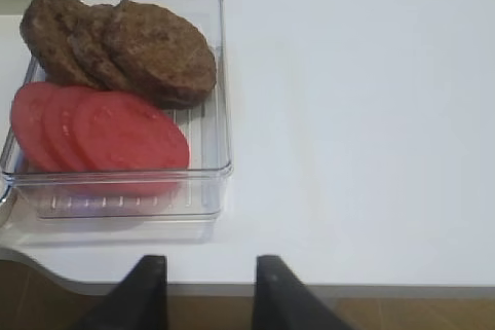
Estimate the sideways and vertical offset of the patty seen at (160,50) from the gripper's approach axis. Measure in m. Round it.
left by 0.04 m / up by 0.03 m
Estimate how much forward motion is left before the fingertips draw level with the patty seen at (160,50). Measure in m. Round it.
0.27 m
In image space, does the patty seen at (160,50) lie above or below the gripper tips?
above
